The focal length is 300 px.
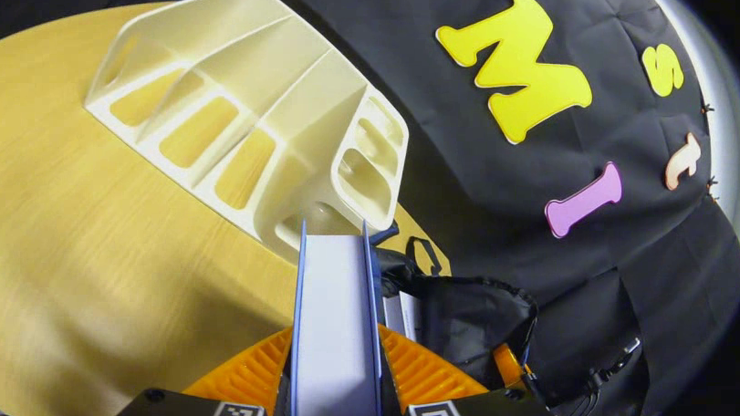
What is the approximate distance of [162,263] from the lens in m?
0.212

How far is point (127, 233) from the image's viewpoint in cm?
19.3

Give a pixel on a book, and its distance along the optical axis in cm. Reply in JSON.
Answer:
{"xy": [337, 371], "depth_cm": 9.7}

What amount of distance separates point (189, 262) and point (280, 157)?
9.42 inches

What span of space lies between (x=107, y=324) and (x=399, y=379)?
22.9cm

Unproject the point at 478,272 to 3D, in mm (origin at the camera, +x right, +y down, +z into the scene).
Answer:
(342, 224, 838)

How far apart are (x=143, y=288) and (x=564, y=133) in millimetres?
861

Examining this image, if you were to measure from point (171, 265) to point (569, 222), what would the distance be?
2.934ft

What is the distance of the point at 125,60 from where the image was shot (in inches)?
6.86

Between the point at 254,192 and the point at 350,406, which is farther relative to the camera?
the point at 254,192

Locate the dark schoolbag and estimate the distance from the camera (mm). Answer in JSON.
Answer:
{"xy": [477, 317], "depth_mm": 420}

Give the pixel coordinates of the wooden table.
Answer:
(31, 263)

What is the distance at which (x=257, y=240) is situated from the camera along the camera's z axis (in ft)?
1.036

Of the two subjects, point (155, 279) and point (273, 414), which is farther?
point (155, 279)

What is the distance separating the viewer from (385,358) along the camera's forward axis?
0.104 metres

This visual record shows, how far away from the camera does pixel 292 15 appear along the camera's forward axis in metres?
0.295

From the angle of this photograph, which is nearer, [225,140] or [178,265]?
[178,265]

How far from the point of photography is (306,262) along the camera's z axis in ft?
0.468

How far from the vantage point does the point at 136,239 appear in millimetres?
199

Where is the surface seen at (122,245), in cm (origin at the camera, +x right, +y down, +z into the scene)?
(-21.6, 3.8, 18.4)

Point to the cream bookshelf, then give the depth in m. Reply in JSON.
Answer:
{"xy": [242, 117], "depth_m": 0.380}
